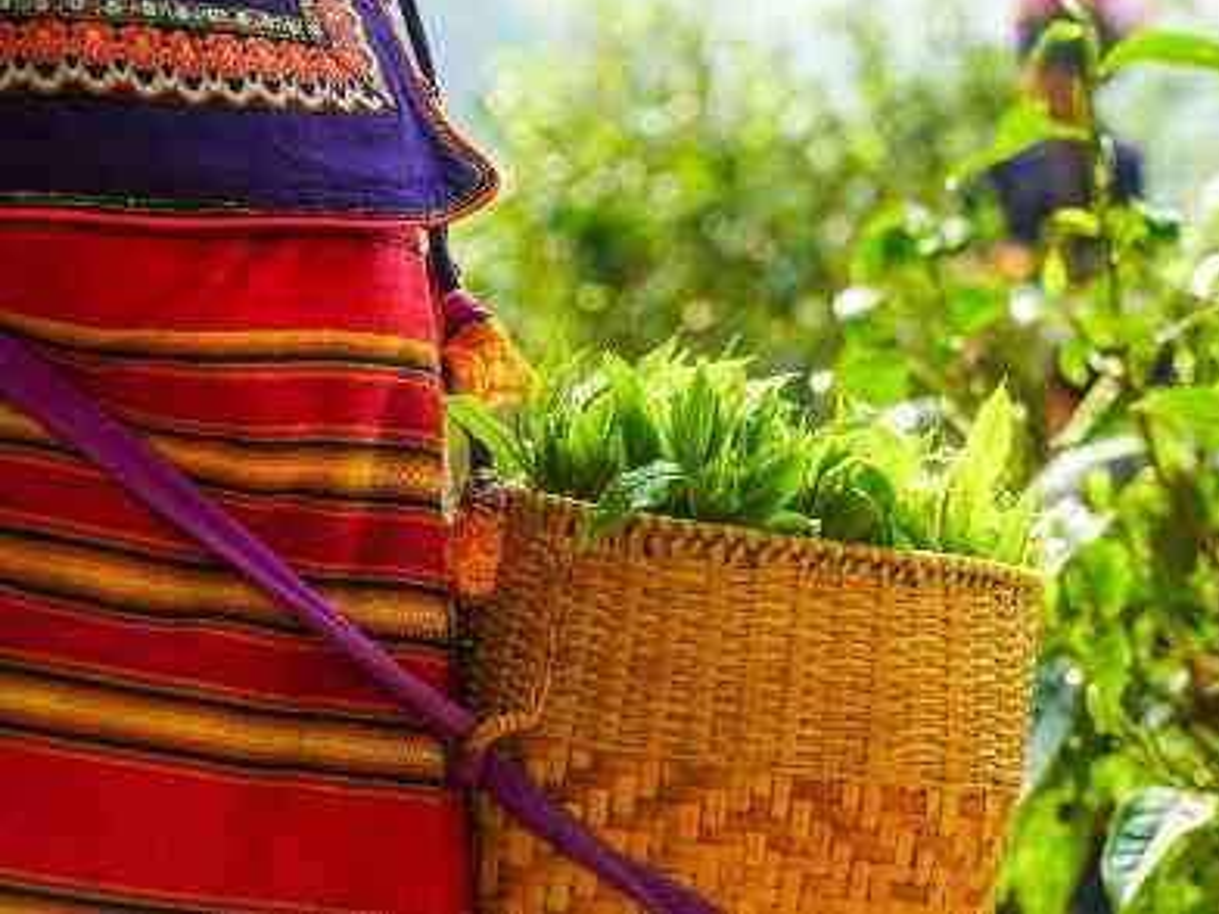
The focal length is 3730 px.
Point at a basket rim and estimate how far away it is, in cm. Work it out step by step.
Position in the image: (778, 545)
Opposite edges: (486, 489), (1046, 582)
Size in pixels = sqrt((1046 - 486)^2 + (582 - 489)^2) = 568 px
Physical size: about 36.2 cm
Distance from the camera = focal length * physical size / size in pixels = 3730 * 36.2 / 568 = 237.7 cm
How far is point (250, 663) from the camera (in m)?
2.408
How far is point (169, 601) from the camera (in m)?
2.401
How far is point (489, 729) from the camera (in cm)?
239.7
